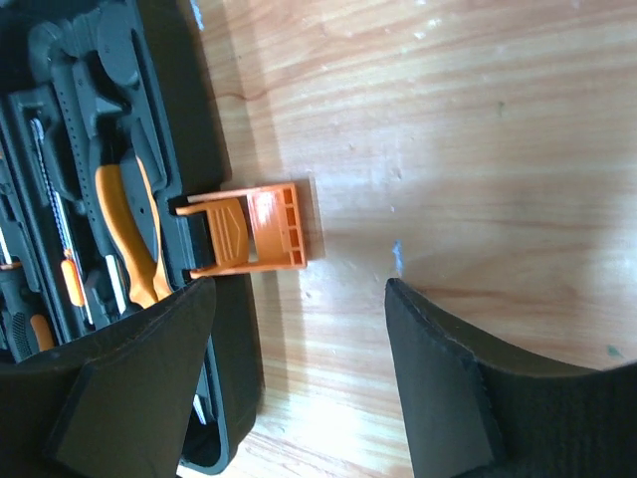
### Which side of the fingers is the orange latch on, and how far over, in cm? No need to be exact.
1 cm to the left

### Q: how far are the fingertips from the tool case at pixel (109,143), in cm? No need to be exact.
12 cm

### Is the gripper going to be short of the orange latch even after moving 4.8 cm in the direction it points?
No

